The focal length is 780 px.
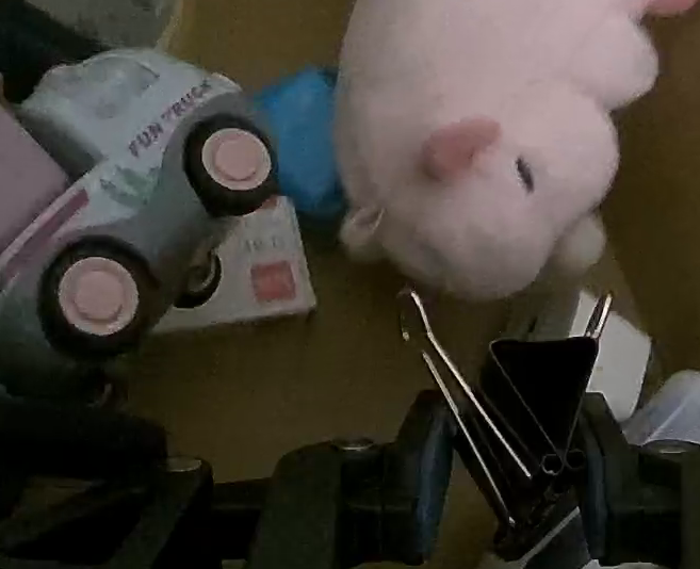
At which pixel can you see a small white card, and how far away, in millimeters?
(264, 277), 188 millimeters

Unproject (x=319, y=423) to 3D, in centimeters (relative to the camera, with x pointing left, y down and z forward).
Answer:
(0.8, 3.4, 19.6)

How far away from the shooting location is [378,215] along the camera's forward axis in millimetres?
165

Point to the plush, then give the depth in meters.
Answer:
(504, 91), 0.152 meters

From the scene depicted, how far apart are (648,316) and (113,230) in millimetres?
161

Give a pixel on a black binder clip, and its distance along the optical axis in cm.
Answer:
(536, 410), 12.1 cm

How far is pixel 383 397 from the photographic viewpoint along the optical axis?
200 mm

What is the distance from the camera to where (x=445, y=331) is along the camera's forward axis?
0.679 feet

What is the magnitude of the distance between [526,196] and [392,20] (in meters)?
0.048

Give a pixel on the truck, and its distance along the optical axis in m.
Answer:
(99, 197), 0.102 m

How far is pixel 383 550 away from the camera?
3.78 inches

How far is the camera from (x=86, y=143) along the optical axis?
106mm

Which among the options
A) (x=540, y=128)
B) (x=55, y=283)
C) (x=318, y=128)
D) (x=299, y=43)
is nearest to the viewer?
(x=55, y=283)

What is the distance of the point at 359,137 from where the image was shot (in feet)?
0.538

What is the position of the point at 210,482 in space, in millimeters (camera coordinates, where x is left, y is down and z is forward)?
(18, 24, 96)

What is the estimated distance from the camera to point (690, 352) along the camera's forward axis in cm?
19.8

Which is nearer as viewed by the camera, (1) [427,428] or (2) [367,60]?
(1) [427,428]

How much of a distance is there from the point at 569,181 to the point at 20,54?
106mm

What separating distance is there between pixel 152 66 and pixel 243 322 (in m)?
0.083

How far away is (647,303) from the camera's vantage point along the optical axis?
0.213 m

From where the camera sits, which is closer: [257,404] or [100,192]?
[100,192]
